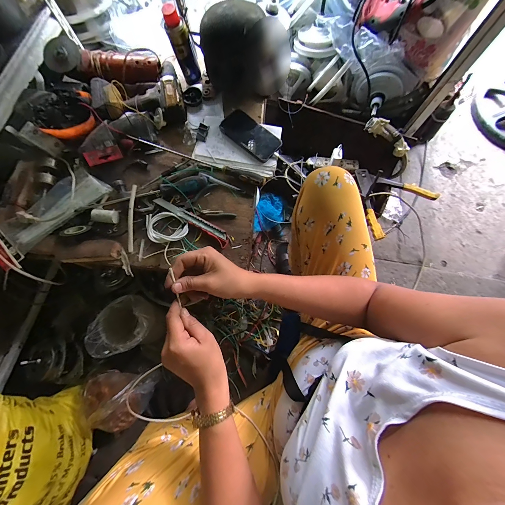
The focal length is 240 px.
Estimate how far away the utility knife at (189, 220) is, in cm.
56.6
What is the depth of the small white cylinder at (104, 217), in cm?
56.4
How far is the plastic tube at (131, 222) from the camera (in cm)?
55.5
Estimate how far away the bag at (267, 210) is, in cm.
87.4
